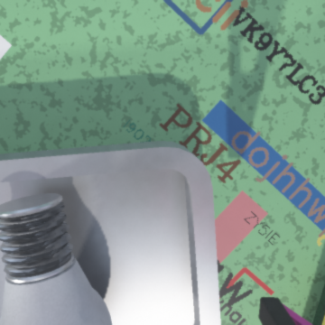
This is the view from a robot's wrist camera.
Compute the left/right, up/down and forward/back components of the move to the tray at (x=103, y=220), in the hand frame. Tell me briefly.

Approximately 0.4 inches left, 0.6 inches up and 1.6 inches forward.

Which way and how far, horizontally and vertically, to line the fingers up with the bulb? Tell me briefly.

1.0 inches left and 0.3 inches up, then it's aligned.

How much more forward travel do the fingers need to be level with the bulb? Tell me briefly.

Still 0.3 inches.

